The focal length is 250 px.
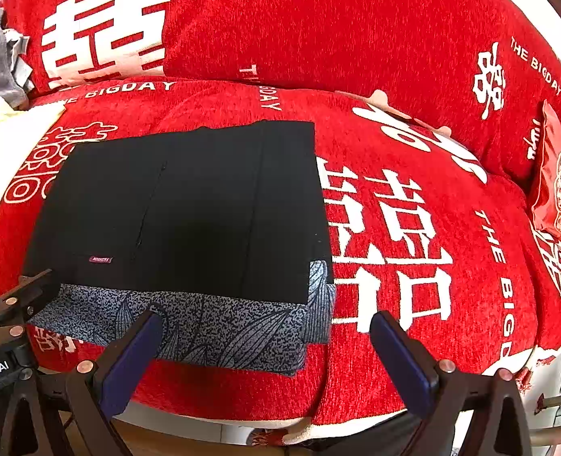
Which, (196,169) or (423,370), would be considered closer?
(423,370)

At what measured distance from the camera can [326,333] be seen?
142 millimetres

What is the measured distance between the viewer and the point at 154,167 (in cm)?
18.6

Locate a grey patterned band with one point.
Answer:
(199, 327)

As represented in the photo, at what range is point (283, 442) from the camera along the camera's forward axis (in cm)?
19.3

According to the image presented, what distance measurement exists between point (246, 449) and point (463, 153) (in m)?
0.704

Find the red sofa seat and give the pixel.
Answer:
(412, 250)

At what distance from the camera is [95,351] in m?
0.171

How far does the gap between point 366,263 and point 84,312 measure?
0.807 ft

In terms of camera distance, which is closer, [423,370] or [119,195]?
[423,370]

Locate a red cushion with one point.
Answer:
[557,193]

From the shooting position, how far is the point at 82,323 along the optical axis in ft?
0.394

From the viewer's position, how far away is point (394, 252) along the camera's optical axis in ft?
0.809

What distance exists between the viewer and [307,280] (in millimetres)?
148

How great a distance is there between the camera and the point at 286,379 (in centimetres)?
18.3

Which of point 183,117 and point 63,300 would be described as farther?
point 183,117

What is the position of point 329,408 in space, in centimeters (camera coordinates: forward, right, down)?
(16.9, 4.5, 15.4)

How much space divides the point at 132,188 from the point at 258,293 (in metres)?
0.134

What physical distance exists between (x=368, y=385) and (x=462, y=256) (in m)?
0.213

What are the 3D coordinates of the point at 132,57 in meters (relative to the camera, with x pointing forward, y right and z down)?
(0.359, -0.299, -0.367)
